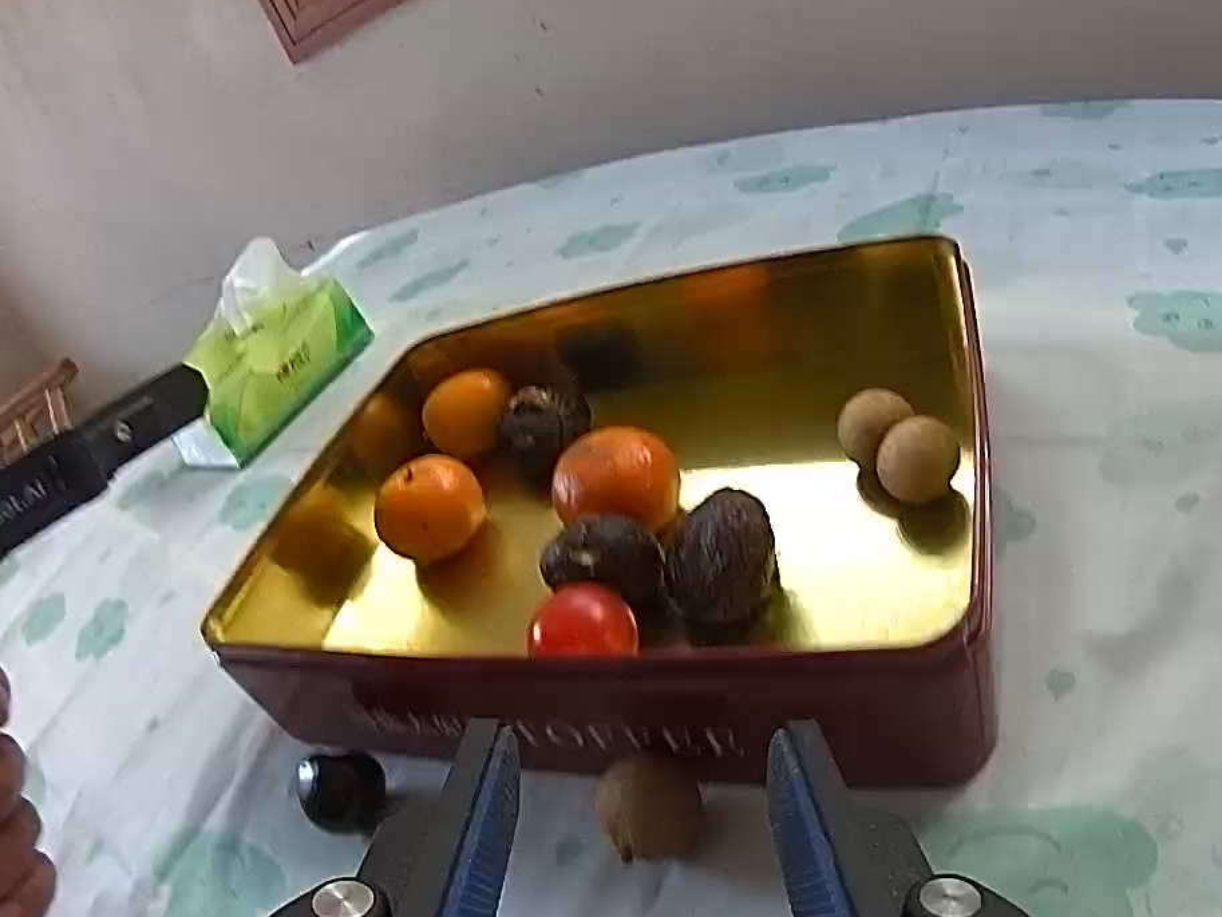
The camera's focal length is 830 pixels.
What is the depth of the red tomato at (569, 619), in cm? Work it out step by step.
Actual span ≈ 2.8 cm
Edges: (532, 621), (635, 618)
Span in pixels = √((635 - 532)² + (621 - 618)²) = 103 px
Distance = focal length × actual span / span in pixels = 830 × 2.8 / 103 = 22.6 cm
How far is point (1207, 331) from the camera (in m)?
0.24
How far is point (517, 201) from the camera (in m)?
0.64
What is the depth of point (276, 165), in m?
1.01
